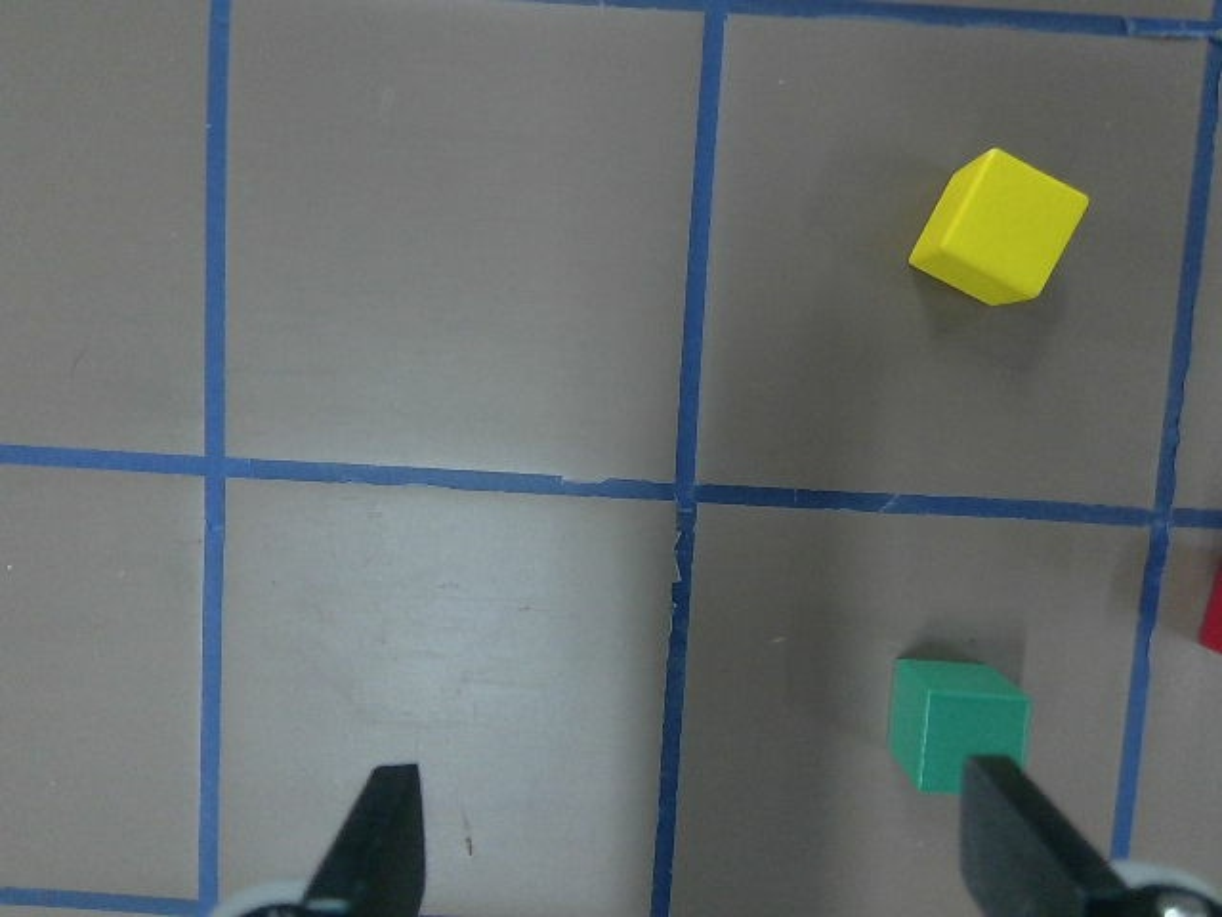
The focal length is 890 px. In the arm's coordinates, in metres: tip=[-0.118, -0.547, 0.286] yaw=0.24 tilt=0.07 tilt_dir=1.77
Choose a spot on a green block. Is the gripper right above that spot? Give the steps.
Green block: at (957, 711)
Going straight down, the gripper lands at: (644, 547)
Error right in the picture ~ 0.141 m
Error up in the picture ~ -0.072 m
Picture right, in the arm's axes = (cos(yaw), sin(yaw)) = (cos(0.24), sin(0.24)) = (0.971, 0.238)
Picture up, in the arm's axes = (-sin(yaw), cos(yaw)) = (-0.238, 0.971)
Move = error right * picture right + error up * picture up = 0.141 * (0.971, 0.238) + (-0.072) * (-0.238, 0.971) = (0.154, -0.036) m
Goal = tip + move = (-0.118, -0.547) + (0.154, -0.036) = (0.036, -0.583) m
Length of the move = sqrt(0.154**2 + (-0.036)**2) = 0.158 m
Lined up (within 0.02 m)? 0.158 >= 0.02, so no
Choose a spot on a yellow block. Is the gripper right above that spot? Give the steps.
Yellow block: at (1003, 220)
Going straight down, the gripper lands at: (644, 547)
Error right in the picture ~ 0.159 m
Error up in the picture ~ 0.148 m
Picture right, in the arm's axes = (cos(yaw), sin(yaw)) = (cos(0.24), sin(0.24)) = (0.971, 0.238)
Picture up, in the arm's axes = (-sin(yaw), cos(yaw)) = (-0.238, 0.971)
Move = error right * picture right + error up * picture up = 0.159 * (0.971, 0.238) + 0.148 * (-0.238, 0.971) = (0.119, 0.182) m
Goal = tip + move = (-0.118, -0.547) + (0.119, 0.182) = (0.001, -0.365) m
Length of the move = sqrt(0.119**2 + 0.182**2) = 0.217 m
Lined up (within 0.02 m)? 0.217 >= 0.02, so no
